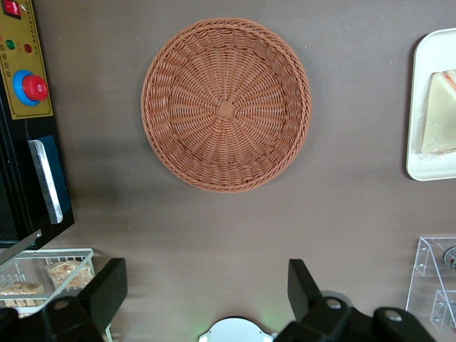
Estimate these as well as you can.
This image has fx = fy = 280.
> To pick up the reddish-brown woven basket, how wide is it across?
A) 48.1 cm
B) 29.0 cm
B
